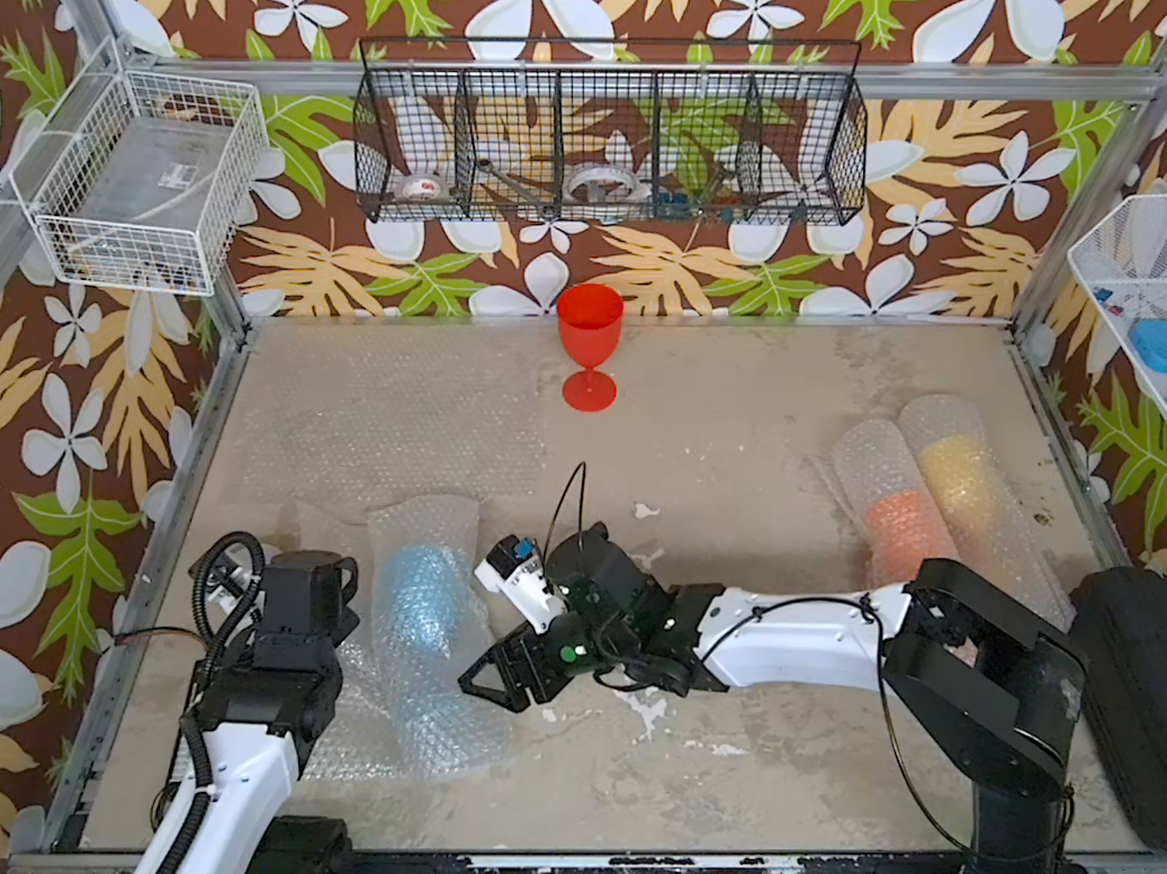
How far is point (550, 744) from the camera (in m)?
0.855
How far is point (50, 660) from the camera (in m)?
0.848
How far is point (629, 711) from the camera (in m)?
0.872
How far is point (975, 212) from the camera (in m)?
1.124
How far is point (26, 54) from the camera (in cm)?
80.7
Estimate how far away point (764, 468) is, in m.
1.073
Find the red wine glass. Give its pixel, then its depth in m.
(590, 314), 1.015 m
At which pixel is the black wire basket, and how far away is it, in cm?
(488, 128), 99.5 cm
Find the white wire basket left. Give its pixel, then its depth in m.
(134, 180), 0.874 m
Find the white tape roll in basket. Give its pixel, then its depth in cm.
(589, 183), 97.9 cm
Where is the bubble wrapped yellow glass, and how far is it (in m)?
(986, 528), 0.917 m
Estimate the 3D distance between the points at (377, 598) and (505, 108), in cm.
57.0
